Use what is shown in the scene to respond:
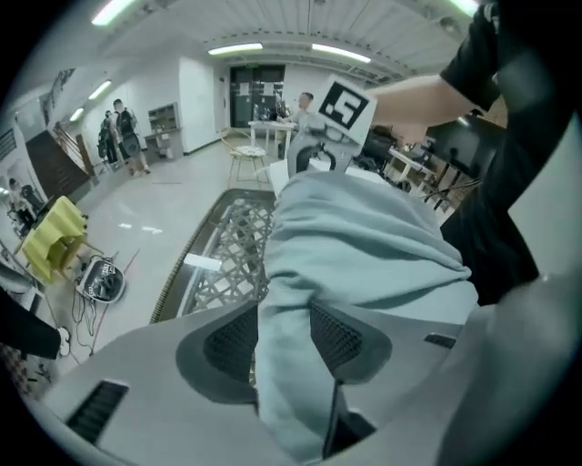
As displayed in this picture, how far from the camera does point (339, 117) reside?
0.141 metres

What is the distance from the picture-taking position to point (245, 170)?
6.869 feet

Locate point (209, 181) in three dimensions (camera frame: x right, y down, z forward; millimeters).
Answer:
(-1124, -756, 1765)

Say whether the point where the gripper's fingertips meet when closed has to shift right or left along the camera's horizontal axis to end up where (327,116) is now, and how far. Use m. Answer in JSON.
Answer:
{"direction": "right", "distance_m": 0.047}

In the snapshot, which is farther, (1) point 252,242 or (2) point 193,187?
(2) point 193,187

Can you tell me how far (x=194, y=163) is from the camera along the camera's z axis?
88.60 inches

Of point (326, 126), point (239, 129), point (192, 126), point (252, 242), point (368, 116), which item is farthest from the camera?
point (239, 129)

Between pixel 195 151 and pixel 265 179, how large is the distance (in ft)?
8.483

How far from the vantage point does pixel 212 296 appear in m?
0.218

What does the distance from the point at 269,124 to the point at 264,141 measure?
247.2cm

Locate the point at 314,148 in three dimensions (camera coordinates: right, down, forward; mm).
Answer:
(47, -147, 212)

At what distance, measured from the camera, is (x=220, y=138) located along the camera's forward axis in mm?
3753

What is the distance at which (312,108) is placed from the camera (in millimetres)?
146

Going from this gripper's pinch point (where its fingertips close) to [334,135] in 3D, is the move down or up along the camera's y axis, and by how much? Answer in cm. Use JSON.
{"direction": "up", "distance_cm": 19.8}

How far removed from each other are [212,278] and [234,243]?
9.3 centimetres

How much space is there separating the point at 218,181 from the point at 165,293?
6.416ft

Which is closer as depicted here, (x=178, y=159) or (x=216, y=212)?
(x=216, y=212)

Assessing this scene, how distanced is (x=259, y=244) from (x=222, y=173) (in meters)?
2.174

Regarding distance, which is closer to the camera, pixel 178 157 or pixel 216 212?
pixel 216 212

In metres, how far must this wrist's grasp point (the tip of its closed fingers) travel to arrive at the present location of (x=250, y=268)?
0.180

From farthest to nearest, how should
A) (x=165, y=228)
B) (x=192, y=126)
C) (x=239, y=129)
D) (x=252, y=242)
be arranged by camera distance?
(x=239, y=129), (x=192, y=126), (x=165, y=228), (x=252, y=242)

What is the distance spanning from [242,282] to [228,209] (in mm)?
228

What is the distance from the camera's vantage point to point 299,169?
9.27 inches

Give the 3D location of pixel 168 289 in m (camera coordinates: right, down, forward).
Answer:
(-0.222, 0.106, 0.199)

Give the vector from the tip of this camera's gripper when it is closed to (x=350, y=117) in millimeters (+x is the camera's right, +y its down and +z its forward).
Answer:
(73, -202, 25)

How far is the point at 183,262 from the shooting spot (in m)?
0.244

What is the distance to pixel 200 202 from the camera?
4.638 feet
